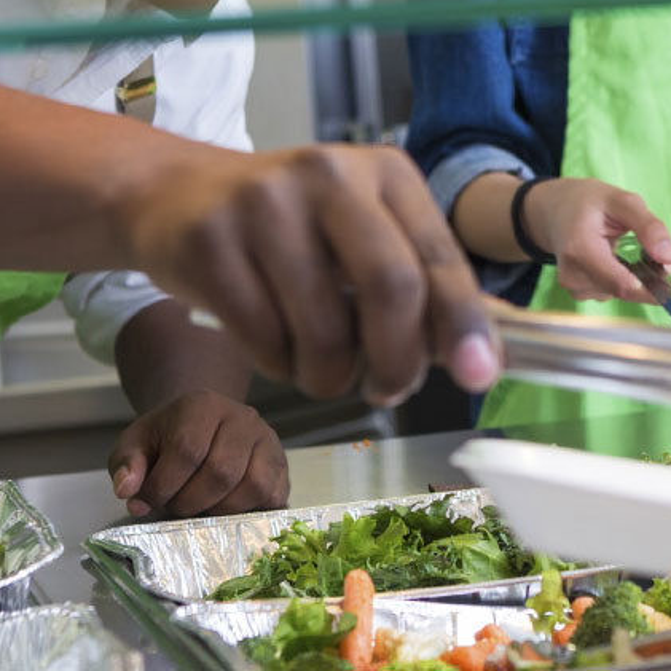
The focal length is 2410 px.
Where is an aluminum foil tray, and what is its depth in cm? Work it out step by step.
Position in the image: (252, 534)
Endpoints: (91, 539), (609, 569)
Apparent span = √((609 - 91)² + (569 - 539)²) = 519 px
True span ≈ 31.2 cm
Depth = focal length · true span / apparent span = 2410 · 31.2 / 519 = 144.9 cm
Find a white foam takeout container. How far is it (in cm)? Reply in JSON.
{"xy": [622, 506], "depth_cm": 100.4}
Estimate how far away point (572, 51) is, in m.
1.871
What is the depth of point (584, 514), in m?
1.010
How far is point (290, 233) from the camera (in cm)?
96.2
